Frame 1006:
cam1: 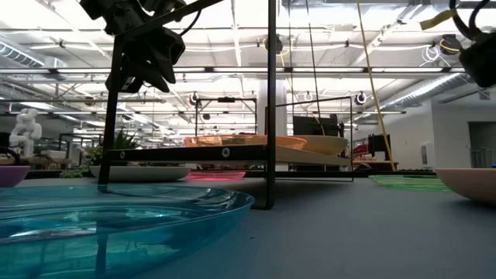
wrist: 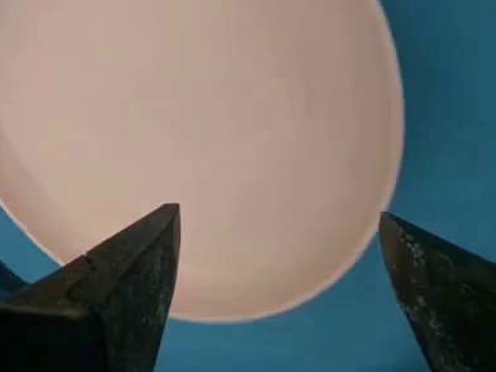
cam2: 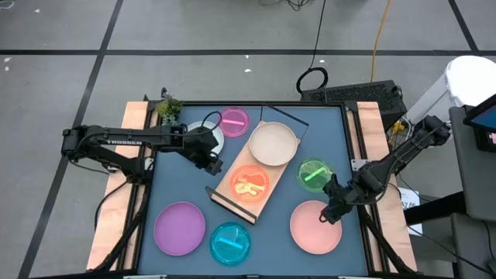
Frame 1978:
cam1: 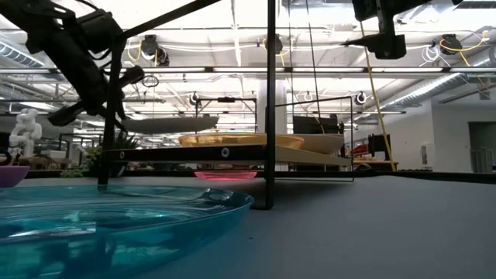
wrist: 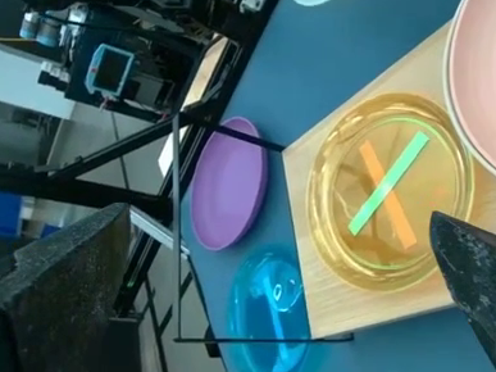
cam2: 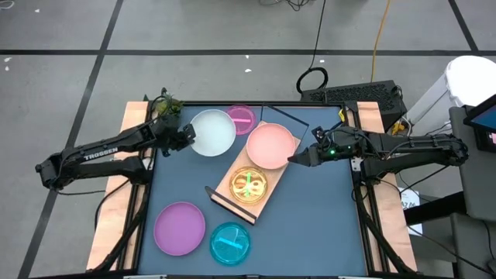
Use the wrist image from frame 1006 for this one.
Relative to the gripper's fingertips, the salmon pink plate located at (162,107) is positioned 4 cm to the left, 1 cm up and 8 cm forward.
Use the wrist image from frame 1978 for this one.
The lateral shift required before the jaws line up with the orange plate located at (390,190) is 12 cm to the right.
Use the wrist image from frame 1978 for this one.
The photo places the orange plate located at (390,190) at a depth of 33 cm.
